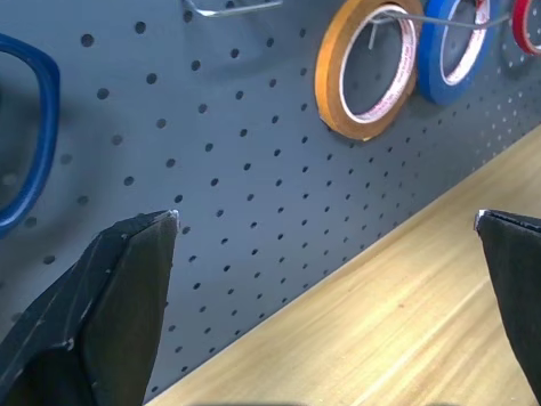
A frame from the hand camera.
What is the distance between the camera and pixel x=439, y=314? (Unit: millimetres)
366 mm
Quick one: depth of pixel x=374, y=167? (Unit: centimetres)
37.2 cm
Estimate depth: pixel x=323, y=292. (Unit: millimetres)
385 mm
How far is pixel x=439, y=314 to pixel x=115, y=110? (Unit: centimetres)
29.5 cm
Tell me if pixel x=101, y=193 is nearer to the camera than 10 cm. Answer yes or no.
no
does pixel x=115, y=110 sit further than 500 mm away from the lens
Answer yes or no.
no
